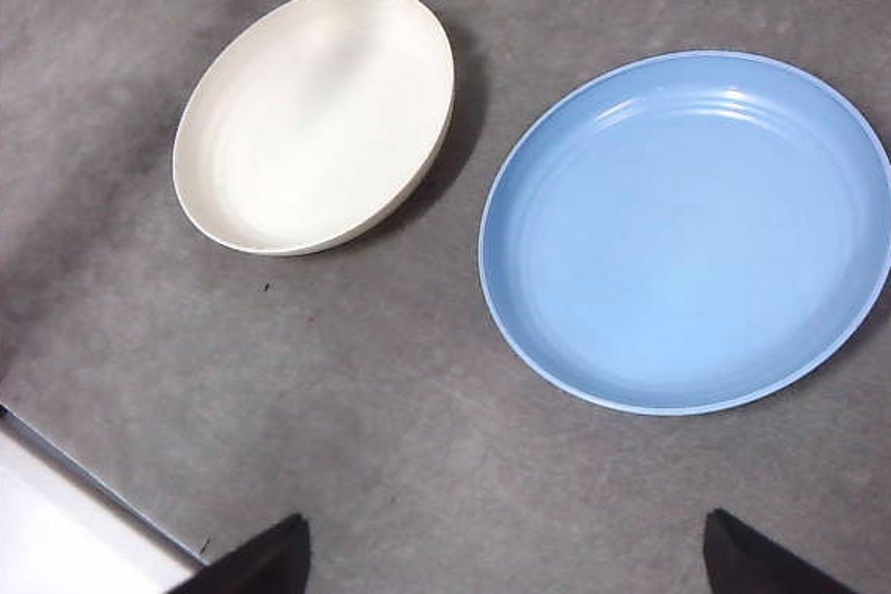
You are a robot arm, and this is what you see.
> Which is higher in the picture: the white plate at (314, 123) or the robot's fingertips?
The white plate at (314, 123)
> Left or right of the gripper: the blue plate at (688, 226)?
Right
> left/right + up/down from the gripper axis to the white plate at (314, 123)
0.129 m to the left / 0.050 m up
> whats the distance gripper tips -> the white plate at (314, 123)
0.421 m
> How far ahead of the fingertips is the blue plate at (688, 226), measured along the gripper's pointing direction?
0.266 m
